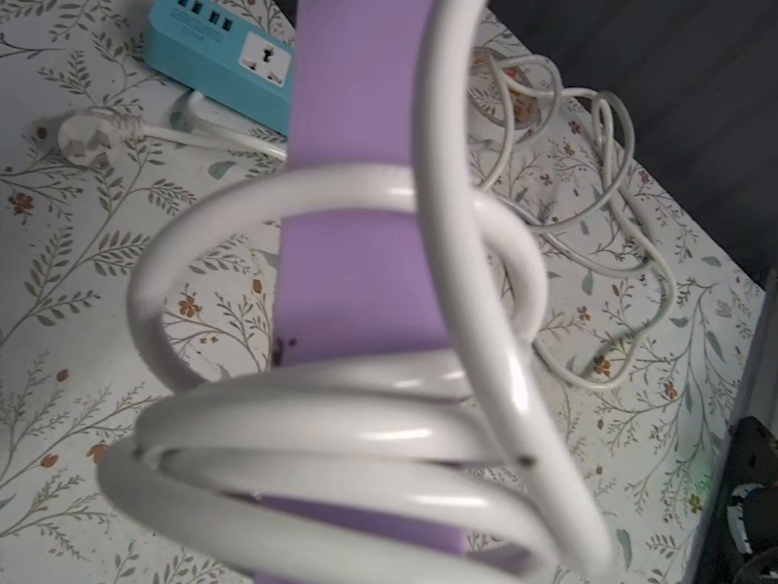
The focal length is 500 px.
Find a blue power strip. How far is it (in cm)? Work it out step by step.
Position in the image: (206, 48)
Edges: (205, 96), (245, 20)
Size in the image = √((245 - 205)² + (96 - 20)²) = 86 px
Actual size ≈ 5.9 cm
Depth = focal length · actual size / size in the image = 500 · 5.9 / 86 = 34.3 cm
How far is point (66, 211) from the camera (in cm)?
31.4
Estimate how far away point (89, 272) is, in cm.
30.6
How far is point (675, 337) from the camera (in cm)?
48.2
